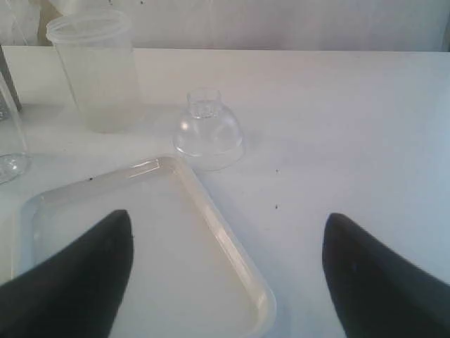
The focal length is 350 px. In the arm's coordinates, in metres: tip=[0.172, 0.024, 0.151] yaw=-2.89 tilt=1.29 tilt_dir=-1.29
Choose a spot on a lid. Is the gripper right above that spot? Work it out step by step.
Lid: at (209, 129)
Going straight down, the gripper lands: below the image
Offset right in the image ≈ -0.026 m
Offset up in the image ≈ 0.255 m
Image right, in the arm's axes = (cos(yaw), sin(yaw)) = (cos(-2.89), sin(-2.89)) = (-0.969, -0.249)
Image up, in the arm's axes = (-sin(yaw), cos(yaw)) = (0.249, -0.969)
Move = offset right * image right + offset up * image up = -0.026 * (-0.969, -0.249) + 0.255 * (0.249, -0.969) = (0.089, -0.241) m
Goal = tip + move = (0.172, 0.024) + (0.089, -0.241) = (0.261, -0.217) m
Length of the move = sqrt(0.089^2 + (-0.241)^2) = 0.257 m
Lined up (within 0.02 m)? 0.257 >= 0.02, so no
